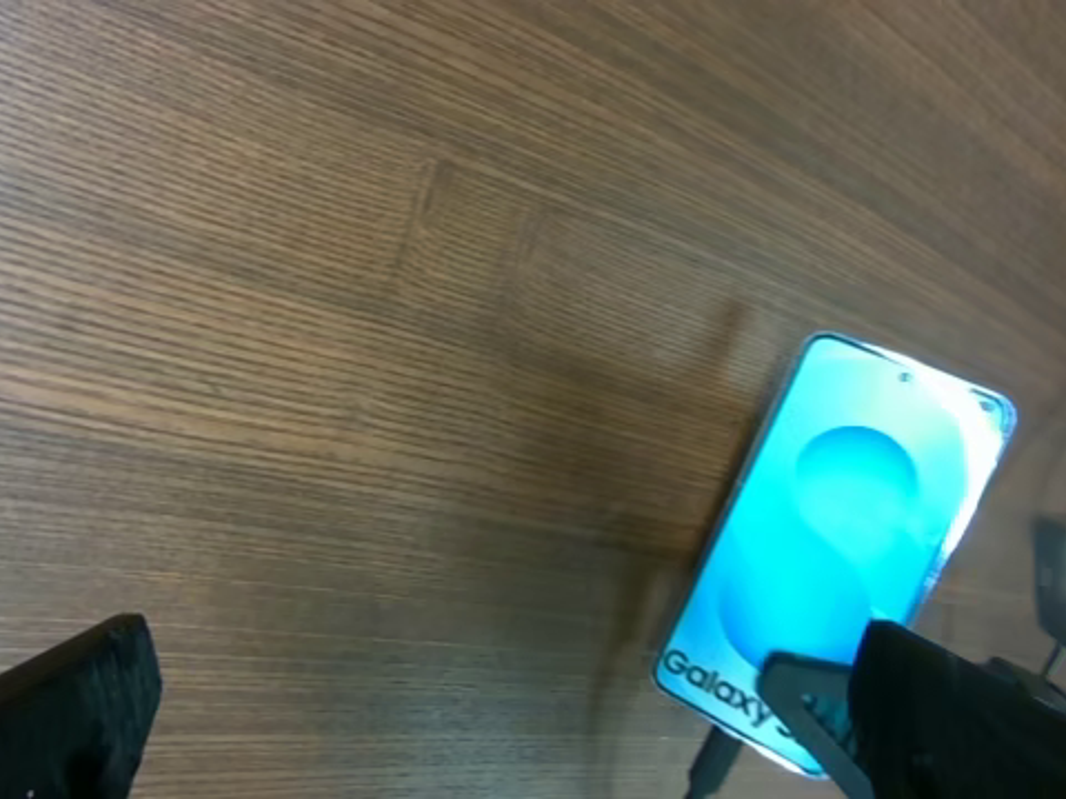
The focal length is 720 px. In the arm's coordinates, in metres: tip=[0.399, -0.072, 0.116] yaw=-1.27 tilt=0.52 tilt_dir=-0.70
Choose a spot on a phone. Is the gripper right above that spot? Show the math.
Phone: pixel (878, 447)
Where the gripper would land: (319, 441)
Error right in the image: about 0.168 m
Error up in the image: about -0.006 m
Image right, in the arm's axes = (cos(yaw), sin(yaw)) = (cos(-1.27), sin(-1.27)) = (0.296, -0.955)
Image up, in the arm's axes = (-sin(yaw), cos(yaw)) = (0.955, 0.296)
Move = error right * image right + error up * image up = 0.168 * (0.296, -0.955) + (-0.006) * (0.955, 0.296) = (0.044, -0.162) m
Target = tip + move = (0.399, -0.072) + (0.044, -0.162) = (0.443, -0.234) m
Distance to move = sqrt(0.044^2 + (-0.162)^2) = 0.168 m
Lined up (within 0.02 m)? 0.168 >= 0.02, so no
